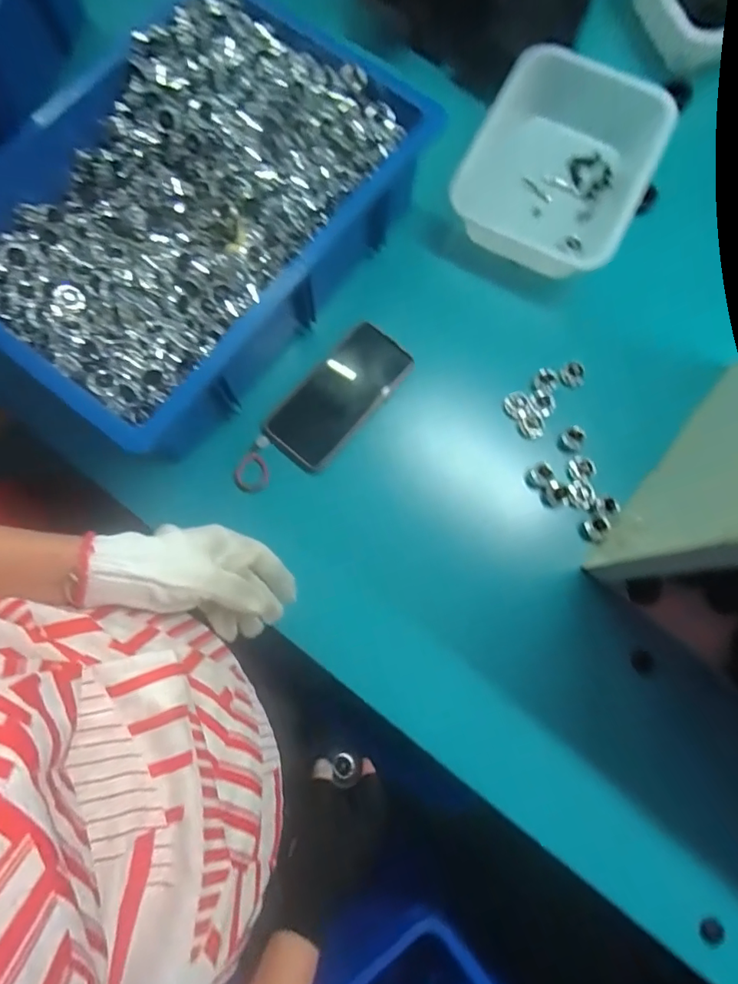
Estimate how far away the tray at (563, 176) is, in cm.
60.2
